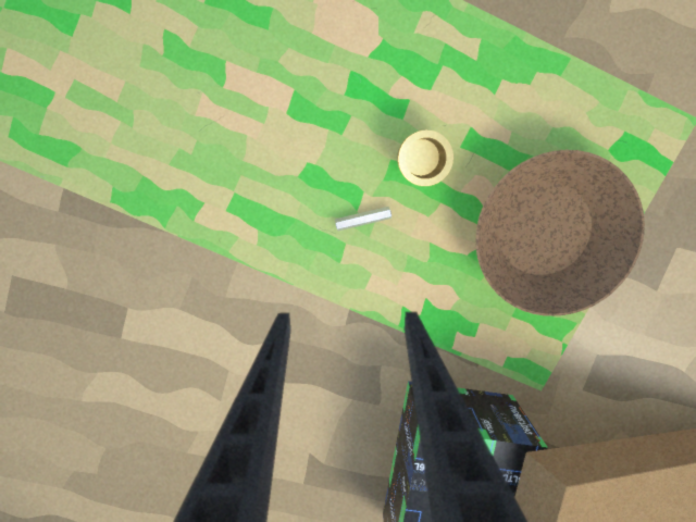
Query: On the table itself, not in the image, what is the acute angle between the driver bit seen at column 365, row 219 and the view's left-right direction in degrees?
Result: 13°
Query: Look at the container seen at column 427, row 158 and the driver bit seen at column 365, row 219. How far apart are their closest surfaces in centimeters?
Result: 2.5 centimeters
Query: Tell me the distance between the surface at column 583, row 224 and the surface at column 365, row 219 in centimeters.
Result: 16.6 centimeters
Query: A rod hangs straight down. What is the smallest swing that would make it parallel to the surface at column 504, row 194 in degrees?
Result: 39°
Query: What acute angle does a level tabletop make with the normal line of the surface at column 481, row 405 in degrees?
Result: 0°
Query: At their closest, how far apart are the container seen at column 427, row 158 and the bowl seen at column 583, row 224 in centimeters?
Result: 3.2 centimeters
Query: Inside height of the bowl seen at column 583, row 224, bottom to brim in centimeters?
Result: 2.8 centimeters
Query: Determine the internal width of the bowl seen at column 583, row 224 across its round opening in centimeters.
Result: 11.6 centimeters
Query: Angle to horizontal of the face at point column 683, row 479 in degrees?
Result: 23°
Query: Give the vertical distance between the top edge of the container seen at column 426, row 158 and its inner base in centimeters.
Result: 2.2 centimeters
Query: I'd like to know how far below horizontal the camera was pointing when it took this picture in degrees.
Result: 77°
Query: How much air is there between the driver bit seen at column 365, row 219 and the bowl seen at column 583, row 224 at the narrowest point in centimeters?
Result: 6.3 centimeters
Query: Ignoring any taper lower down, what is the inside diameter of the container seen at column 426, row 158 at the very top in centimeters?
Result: 2.8 centimeters
